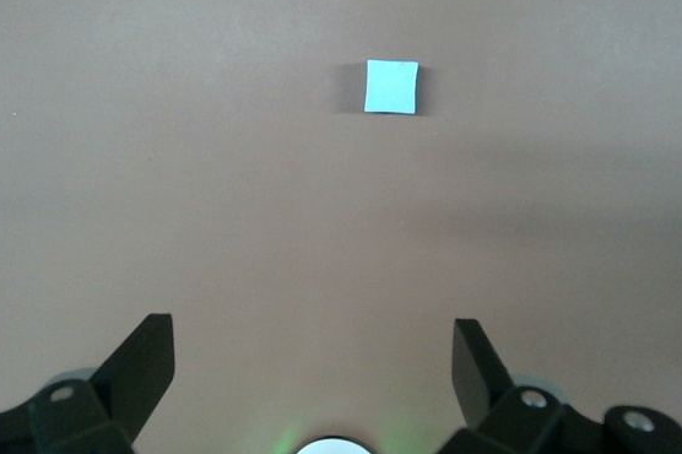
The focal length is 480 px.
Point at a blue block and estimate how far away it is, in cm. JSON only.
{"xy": [390, 77], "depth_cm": 54.3}
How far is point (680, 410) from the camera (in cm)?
64.9
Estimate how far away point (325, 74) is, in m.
0.605
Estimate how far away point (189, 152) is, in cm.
63.3
